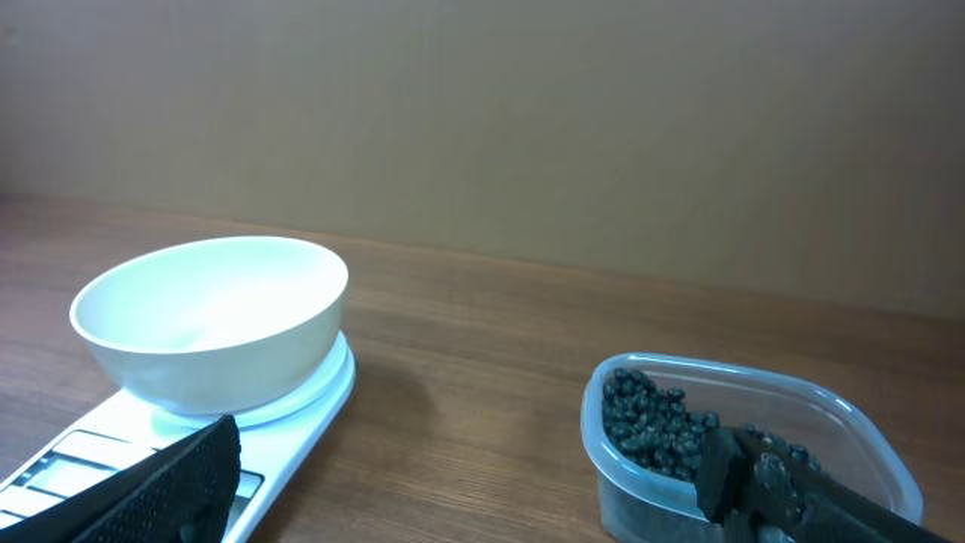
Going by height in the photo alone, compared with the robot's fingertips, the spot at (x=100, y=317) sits higher.
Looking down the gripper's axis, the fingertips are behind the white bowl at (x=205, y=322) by 26.3 centimeters.
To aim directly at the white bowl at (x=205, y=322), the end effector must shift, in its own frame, down.
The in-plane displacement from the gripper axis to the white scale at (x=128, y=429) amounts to 22.6 centimeters left and 15.2 centimeters down.
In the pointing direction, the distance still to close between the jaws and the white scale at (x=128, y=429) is 16.8 centimeters.
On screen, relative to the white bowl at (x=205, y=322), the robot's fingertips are lower.
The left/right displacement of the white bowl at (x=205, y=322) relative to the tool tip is 21.9 centimeters left.
